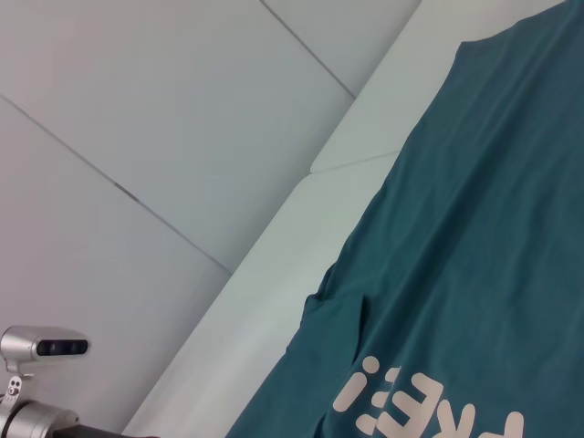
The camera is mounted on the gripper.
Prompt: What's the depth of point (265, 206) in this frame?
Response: 95.2 centimeters.

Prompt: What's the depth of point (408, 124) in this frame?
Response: 73.4 centimeters.

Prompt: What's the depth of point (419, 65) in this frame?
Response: 84.6 centimeters.

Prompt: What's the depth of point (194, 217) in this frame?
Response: 90.5 centimeters.

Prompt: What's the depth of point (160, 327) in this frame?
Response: 88.5 centimeters.

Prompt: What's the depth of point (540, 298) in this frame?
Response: 37.4 centimeters.

